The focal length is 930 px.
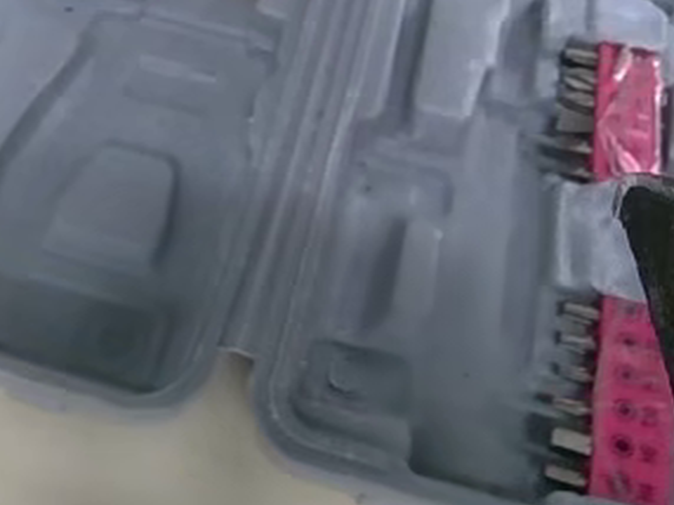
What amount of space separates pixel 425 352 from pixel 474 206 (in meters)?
0.043

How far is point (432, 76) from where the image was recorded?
0.815ft

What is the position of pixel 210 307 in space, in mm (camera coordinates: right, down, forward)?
(-28, 12, 205)

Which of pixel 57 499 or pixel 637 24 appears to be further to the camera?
pixel 637 24

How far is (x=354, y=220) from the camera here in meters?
0.228

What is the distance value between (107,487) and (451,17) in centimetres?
15.5

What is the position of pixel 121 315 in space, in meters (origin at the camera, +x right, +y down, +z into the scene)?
(-0.049, 0.014, 0.206)

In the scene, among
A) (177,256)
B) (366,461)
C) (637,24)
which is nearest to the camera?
(366,461)

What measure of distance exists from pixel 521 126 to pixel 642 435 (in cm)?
8.6

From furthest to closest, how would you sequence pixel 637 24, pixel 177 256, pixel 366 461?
pixel 637 24 → pixel 177 256 → pixel 366 461

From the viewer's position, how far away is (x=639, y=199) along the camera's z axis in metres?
0.106

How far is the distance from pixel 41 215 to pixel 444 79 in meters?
0.112

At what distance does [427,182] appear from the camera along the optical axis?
0.783 ft

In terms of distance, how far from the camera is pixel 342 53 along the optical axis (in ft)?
0.794

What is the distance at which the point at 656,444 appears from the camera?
0.207 m

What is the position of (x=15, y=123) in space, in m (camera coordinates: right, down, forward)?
(-0.080, -0.032, 0.219)

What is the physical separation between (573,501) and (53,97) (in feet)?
0.499

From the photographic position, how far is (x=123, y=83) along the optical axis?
23.8 centimetres

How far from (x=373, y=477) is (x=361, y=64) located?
10.7 cm

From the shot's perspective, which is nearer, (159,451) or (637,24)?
(159,451)

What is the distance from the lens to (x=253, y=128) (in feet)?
0.770

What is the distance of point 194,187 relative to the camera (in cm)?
22.6
